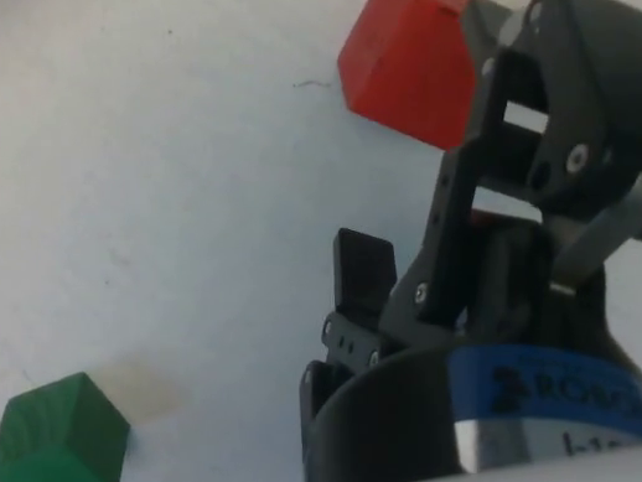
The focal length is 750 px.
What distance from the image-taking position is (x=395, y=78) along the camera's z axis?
0.892ft

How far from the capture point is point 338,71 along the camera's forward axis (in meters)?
0.323

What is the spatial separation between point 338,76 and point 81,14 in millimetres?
108

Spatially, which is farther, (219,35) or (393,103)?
(219,35)

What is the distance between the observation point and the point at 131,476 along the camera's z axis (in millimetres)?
470

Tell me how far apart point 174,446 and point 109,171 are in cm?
19.3

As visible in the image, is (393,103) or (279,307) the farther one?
(279,307)

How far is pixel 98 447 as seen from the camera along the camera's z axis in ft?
1.325

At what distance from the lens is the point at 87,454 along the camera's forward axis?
392 mm

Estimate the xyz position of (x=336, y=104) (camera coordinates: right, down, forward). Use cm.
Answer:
(0.7, -6.0, 33.3)

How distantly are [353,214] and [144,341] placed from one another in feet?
0.444

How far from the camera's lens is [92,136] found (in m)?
0.333

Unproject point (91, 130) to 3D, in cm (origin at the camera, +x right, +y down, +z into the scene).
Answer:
(-10.1, -4.9, 33.1)

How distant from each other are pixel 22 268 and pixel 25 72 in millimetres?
105

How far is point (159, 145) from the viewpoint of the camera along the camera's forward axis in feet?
1.108

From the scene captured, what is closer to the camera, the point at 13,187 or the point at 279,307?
the point at 13,187

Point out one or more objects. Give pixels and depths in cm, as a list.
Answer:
- green block (60, 446): 37.7 cm
- red block (405, 52): 26.6 cm

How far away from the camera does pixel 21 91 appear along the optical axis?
0.318m
